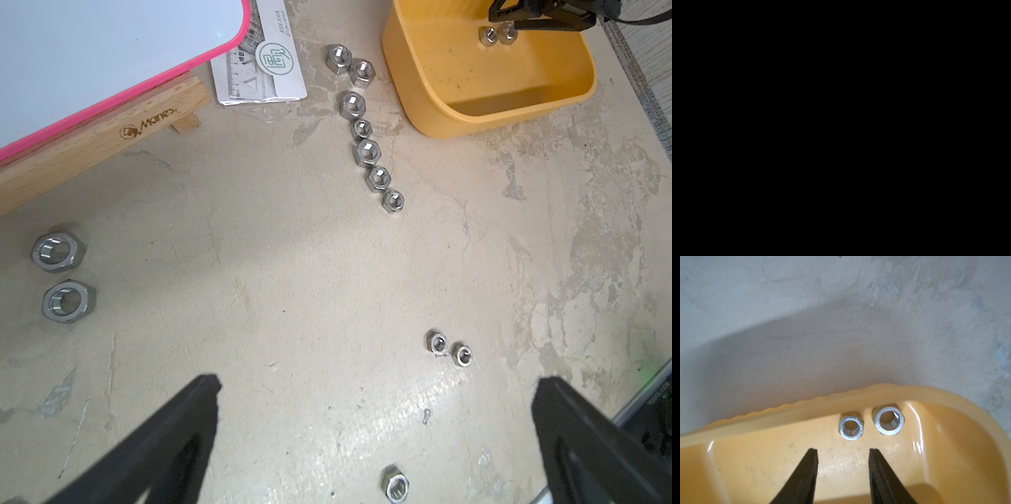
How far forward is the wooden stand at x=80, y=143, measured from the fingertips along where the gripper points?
0.125 m.
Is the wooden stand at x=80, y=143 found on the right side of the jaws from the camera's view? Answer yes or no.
No.
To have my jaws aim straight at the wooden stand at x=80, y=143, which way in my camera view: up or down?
Up.
